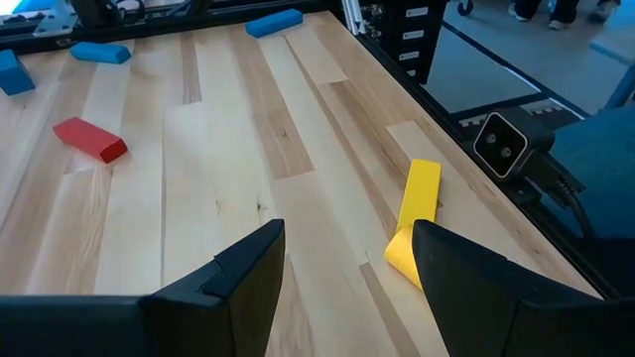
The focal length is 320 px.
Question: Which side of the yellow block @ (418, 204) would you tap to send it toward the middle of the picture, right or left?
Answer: right

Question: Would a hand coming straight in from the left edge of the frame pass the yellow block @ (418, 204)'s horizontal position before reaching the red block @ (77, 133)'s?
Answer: no

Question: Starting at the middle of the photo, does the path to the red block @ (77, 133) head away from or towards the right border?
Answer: away from

